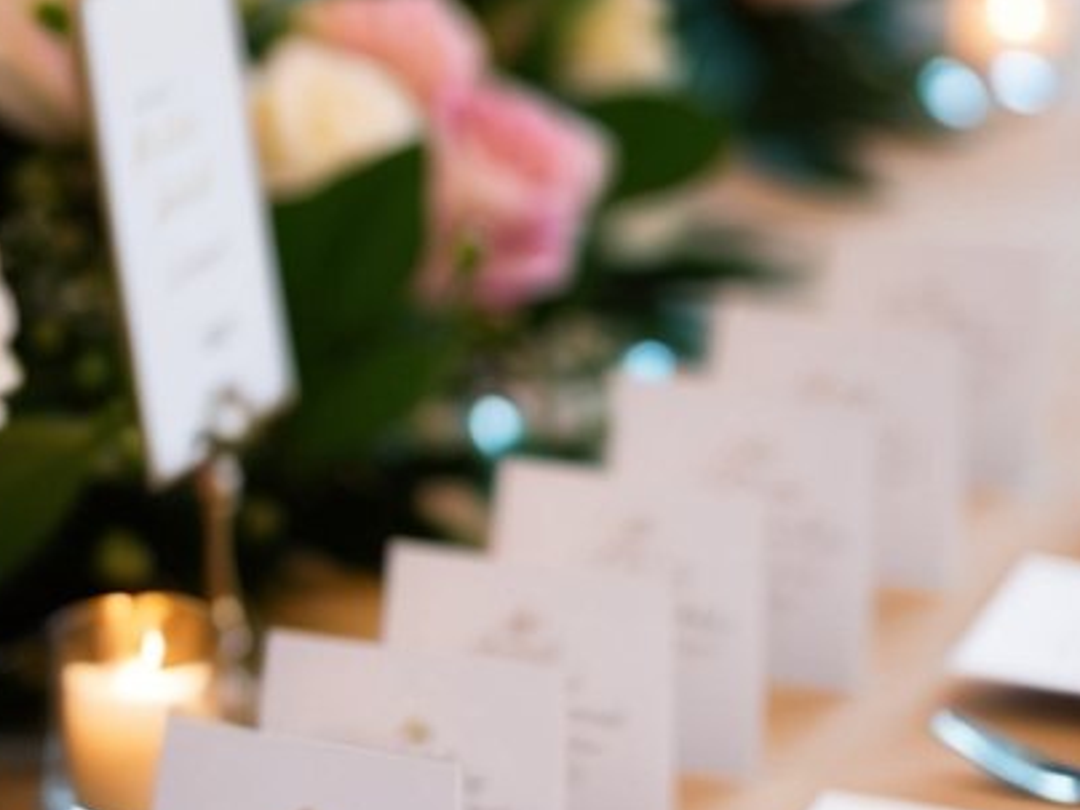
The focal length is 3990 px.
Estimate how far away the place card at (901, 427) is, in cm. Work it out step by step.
Endpoints: (877, 318), (879, 585)
Actual size ≈ 12.2 cm
Size in pixels = sqrt((879 - 877)^2 + (585 - 318)^2) = 267 px
Distance from the camera = focal length * actual size / size in pixels = 3990 * 12.2 / 267 = 182.3 cm
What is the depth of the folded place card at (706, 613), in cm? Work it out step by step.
Endpoints: (683, 484), (685, 776)
Actual size ≈ 12.0 cm
Size in pixels = sqrt((685 - 683)^2 + (776 - 484)^2) = 292 px
Distance from the camera = focal length * actual size / size in pixels = 3990 * 12.0 / 292 = 164.0 cm
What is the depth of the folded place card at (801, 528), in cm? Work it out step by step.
Endpoints: (772, 390), (772, 686)
Actual size ≈ 12.8 cm
Size in pixels = 686 - 390 = 296 px
Distance from the camera = focal length * actual size / size in pixels = 3990 * 12.8 / 296 = 172.5 cm
